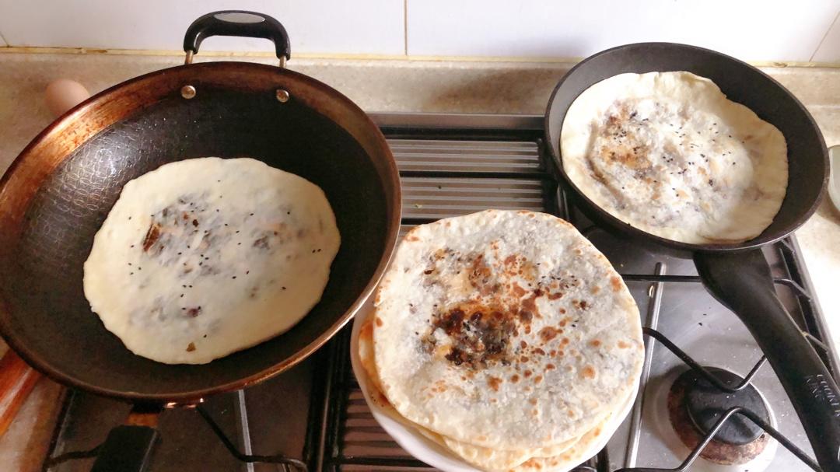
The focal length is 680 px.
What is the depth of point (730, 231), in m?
0.63
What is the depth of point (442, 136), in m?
0.75
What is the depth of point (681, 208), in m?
0.64
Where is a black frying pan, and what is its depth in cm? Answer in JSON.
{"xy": [743, 258], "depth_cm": 58.2}
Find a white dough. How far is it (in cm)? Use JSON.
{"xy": [210, 258], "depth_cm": 61.2}
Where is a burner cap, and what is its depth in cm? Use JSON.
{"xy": [722, 401], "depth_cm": 56.9}
